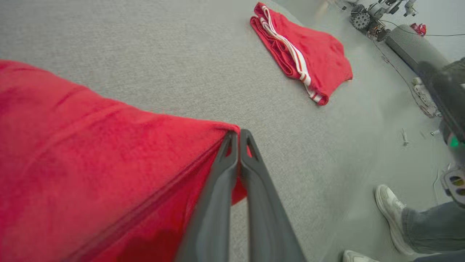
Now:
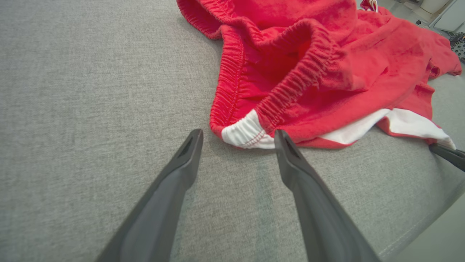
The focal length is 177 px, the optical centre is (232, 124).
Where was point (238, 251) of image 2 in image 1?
out of view
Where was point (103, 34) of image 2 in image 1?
out of view
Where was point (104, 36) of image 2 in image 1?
out of view
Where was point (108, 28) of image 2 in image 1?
out of view
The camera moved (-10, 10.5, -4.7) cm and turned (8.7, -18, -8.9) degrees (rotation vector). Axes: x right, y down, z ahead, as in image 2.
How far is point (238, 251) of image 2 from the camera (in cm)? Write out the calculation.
Match in image 1: out of view, so can't triangulate
Depth by eye ≈ 9.9 cm
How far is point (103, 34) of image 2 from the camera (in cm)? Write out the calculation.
Match in image 1: out of view, so can't triangulate
Depth by eye ≈ 14.0 cm
